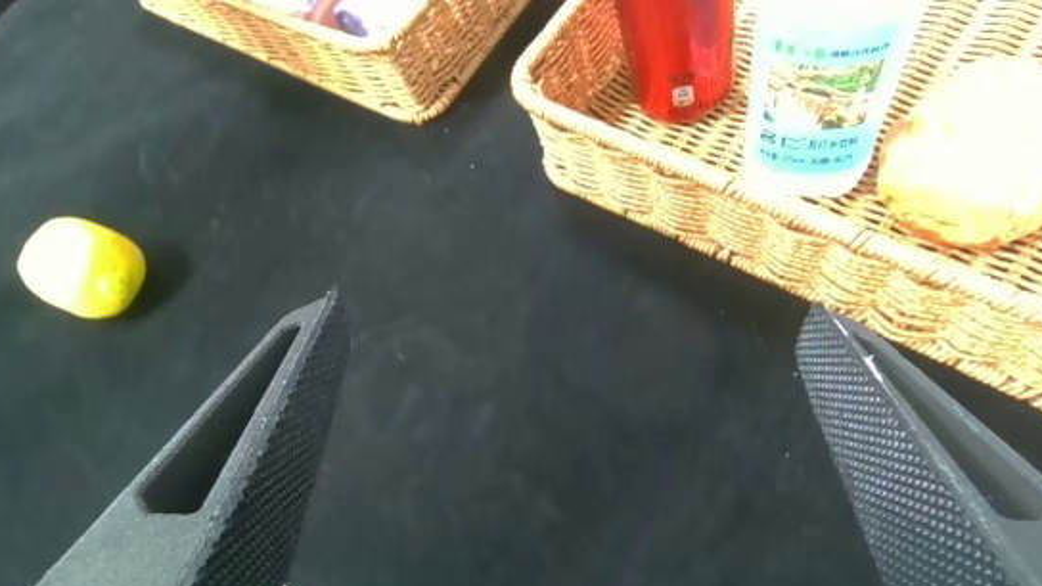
Suppose you skip the yellow lemon seen at (81, 267) except when it is nearer the camera than the white bottle seen at (830, 48). Do you skip the yellow lemon seen at (81, 267)? -> Yes
If the yellow lemon seen at (81, 267) drifted to the right in the image, would it gain clearance from the white bottle seen at (830, 48)? -> No
If the gripper always grabs whichever remaining object is closest to the camera, would it grab the white bottle seen at (830, 48) earlier than the yellow lemon seen at (81, 267)? -> Yes
A gripper sweeps horizontally across the image from the left edge to the right edge. Which does it pass first, the yellow lemon seen at (81, 267) or the white bottle seen at (830, 48)? -> The yellow lemon
